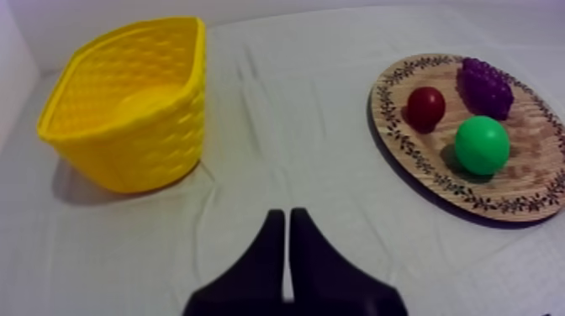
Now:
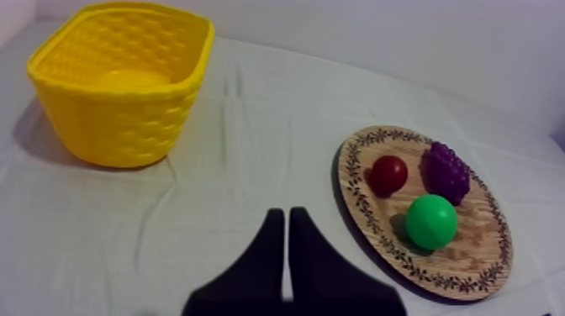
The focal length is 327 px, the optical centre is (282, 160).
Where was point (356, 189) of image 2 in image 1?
[397, 132]
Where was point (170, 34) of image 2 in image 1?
[165, 44]
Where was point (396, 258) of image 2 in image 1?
[455, 193]
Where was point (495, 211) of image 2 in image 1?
[547, 113]
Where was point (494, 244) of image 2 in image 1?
[555, 149]
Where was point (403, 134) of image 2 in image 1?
[431, 59]
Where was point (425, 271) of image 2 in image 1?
[488, 199]
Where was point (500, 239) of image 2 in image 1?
[560, 143]
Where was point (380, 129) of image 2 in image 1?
[406, 63]
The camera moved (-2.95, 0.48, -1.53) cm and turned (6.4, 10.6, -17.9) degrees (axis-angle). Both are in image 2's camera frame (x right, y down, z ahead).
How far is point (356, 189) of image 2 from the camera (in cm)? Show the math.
Same point in image 1: (397, 132)
Lens distortion: too large to triangulate
Depth by eye ≈ 40.5 cm
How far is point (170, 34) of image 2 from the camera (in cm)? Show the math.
Same point in image 1: (165, 44)
Lens distortion: too large to triangulate
Depth by eye ≈ 43.1 cm
